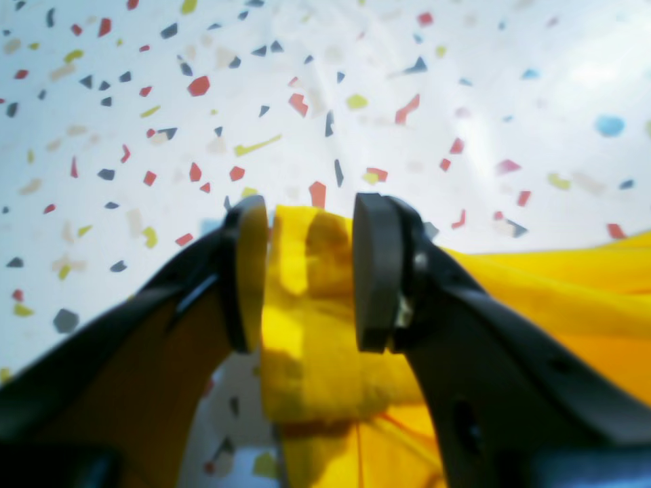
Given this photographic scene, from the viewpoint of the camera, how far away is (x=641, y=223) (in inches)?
7.08

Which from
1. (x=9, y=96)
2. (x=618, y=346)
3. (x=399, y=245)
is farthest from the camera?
(x=9, y=96)

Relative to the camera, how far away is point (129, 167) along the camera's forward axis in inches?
8.48

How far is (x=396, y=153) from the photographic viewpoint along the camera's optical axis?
0.660ft

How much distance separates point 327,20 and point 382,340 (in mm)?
204

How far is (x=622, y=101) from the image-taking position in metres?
0.193

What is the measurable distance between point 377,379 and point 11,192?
24.0 centimetres

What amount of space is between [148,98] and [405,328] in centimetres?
21.3

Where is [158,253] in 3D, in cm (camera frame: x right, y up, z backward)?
(-9.3, -0.5, -20.3)

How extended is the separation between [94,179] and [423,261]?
0.209 m

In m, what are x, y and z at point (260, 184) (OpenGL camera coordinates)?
(-0.037, 0.033, -0.206)

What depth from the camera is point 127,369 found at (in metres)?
0.062

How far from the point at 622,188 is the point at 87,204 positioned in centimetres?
28.8

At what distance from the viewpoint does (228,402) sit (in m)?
0.182

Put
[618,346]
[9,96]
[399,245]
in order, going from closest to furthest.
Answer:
[399,245] → [618,346] → [9,96]

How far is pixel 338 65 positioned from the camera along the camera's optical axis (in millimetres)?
215

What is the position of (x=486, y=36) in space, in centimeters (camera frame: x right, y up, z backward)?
(9.1, 11.7, -21.0)

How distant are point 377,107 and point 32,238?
214 millimetres

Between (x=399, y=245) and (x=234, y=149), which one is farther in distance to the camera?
(x=234, y=149)

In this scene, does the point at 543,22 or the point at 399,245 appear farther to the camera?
the point at 543,22

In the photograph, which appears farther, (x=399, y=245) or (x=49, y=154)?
(x=49, y=154)

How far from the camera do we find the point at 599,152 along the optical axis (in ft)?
0.621

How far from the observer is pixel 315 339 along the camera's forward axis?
0.577 feet
